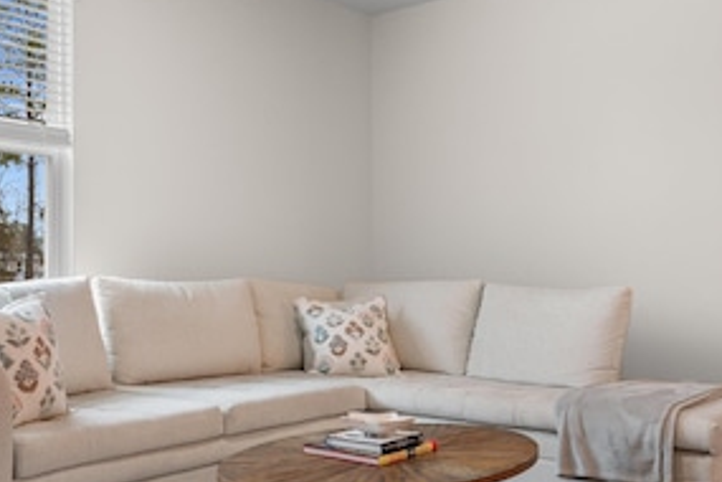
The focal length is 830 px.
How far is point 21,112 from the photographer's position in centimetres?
360

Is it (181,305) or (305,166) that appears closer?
(181,305)

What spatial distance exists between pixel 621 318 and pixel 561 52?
1.68 m

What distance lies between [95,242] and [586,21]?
2889mm

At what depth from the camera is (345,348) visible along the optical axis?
13.5ft

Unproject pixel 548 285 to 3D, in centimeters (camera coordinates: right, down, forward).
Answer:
(104, 25, 486)

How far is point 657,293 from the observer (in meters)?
4.52

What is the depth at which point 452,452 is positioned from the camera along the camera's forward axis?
2446mm

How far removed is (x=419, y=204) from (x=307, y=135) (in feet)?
2.74

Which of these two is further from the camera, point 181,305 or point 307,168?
point 307,168

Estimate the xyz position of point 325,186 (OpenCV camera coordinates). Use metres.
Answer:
(-0.24, -0.34, 5.26)

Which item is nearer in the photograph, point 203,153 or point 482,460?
point 482,460

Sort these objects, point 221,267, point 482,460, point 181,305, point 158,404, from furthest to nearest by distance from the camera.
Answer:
point 221,267
point 181,305
point 158,404
point 482,460

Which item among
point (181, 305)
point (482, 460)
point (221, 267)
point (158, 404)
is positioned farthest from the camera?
point (221, 267)

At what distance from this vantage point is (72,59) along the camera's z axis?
3762 mm

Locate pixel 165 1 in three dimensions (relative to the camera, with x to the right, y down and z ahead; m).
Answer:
(-1.01, -1.23, 4.24)

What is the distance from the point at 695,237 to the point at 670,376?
72cm

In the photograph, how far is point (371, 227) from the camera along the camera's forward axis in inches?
220

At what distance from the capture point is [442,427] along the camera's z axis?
2.83m

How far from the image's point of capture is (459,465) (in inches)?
89.8

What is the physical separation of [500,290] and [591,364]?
0.62m

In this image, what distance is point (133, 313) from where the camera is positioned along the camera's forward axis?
360cm

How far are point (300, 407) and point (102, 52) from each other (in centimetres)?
194
